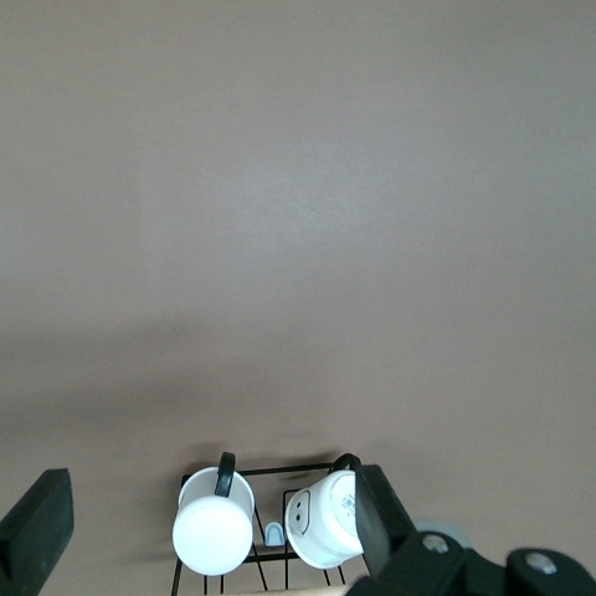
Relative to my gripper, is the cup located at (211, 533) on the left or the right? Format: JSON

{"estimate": "left"}

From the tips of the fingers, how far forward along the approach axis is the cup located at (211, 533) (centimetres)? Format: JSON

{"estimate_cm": 32.6}

